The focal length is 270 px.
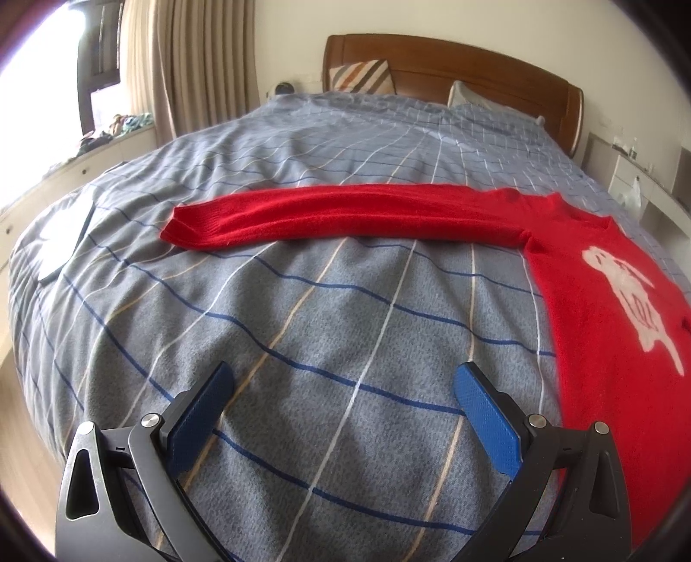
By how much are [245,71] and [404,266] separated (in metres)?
2.416

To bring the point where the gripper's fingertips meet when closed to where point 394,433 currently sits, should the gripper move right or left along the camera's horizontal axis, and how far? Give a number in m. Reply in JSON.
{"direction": "right", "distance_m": 0.022}

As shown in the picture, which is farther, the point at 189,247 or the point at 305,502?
the point at 189,247

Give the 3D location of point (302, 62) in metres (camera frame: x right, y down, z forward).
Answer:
(-0.297, -1.722, 1.481)

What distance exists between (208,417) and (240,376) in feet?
0.097

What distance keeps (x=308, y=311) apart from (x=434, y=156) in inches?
16.26

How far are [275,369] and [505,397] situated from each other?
0.096 m

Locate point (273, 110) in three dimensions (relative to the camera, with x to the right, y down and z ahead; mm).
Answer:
(-268, -693, 858)

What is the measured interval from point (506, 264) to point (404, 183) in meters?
0.157

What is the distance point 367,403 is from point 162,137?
6.302 feet

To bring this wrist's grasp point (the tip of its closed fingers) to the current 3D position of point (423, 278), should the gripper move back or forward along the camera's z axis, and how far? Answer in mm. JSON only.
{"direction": "forward", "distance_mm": 31}

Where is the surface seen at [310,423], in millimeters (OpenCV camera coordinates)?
(-13, 56, 98)

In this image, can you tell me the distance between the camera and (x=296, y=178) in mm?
288

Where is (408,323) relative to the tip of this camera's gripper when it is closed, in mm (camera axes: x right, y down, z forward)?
(35, -16, 6)

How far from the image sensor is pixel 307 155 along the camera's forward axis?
14.15 inches

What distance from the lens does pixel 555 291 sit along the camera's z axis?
150mm

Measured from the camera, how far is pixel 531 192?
1.120 ft

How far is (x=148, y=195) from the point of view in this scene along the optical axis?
259mm

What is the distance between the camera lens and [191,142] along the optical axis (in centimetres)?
47.9

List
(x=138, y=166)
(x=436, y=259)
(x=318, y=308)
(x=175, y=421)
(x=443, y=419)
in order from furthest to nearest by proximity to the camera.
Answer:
(x=138, y=166) > (x=436, y=259) > (x=318, y=308) > (x=443, y=419) > (x=175, y=421)

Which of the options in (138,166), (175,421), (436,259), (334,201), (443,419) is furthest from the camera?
(138,166)

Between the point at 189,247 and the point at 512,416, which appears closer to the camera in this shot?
the point at 512,416

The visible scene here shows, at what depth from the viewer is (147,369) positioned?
0.332ft

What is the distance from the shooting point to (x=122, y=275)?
0.493 ft

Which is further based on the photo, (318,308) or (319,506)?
(318,308)

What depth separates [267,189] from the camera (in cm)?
26.7

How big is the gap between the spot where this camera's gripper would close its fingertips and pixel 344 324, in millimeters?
16
